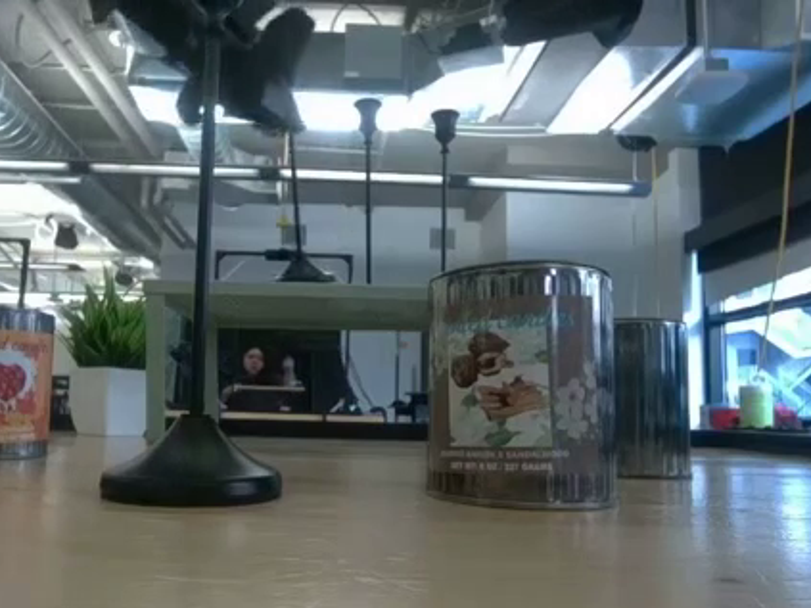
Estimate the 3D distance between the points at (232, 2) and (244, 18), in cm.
1.7
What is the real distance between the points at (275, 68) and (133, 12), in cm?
12.9
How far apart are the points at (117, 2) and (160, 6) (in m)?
0.034
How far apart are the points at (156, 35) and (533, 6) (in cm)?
32.9
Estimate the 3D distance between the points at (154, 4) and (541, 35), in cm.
31.6
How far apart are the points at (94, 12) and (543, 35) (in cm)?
36.0
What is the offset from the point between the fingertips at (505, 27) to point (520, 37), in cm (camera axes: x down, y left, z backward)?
-0.1, -1.4, -1.4
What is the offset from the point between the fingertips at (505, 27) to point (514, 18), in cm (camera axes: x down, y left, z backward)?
0.5, 0.0, 2.1
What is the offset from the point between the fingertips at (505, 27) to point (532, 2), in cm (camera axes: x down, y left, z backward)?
-0.1, -0.9, 2.6
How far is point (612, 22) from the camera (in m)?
0.415
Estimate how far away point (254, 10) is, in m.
0.576
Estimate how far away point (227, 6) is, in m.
0.557
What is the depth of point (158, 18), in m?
0.526
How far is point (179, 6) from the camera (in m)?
0.526
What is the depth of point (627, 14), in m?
0.430
